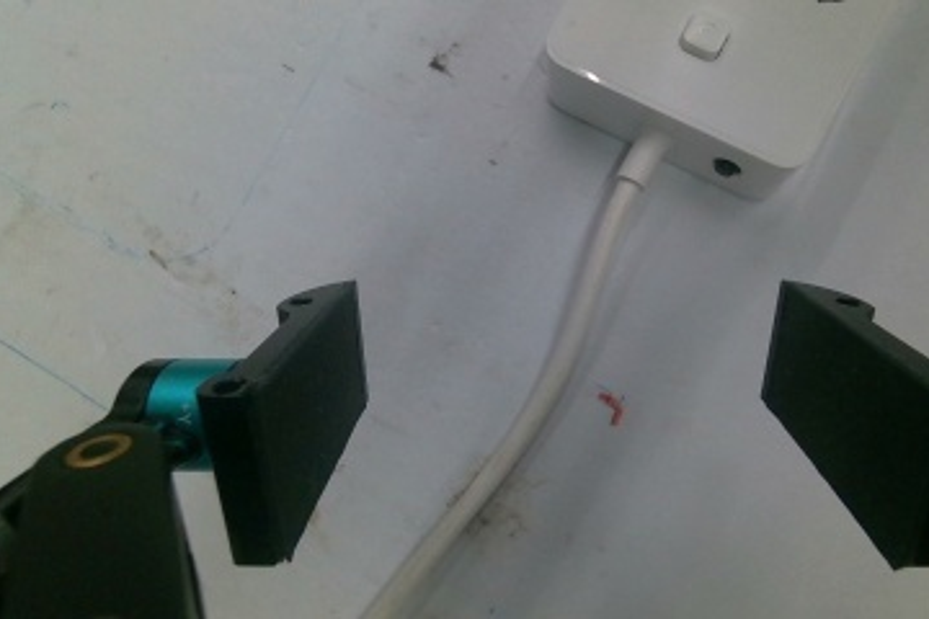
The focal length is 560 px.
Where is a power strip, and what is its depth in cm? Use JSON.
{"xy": [723, 70], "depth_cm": 16.3}
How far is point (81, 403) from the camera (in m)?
0.203
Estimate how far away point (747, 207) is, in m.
0.187
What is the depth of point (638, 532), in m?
0.178
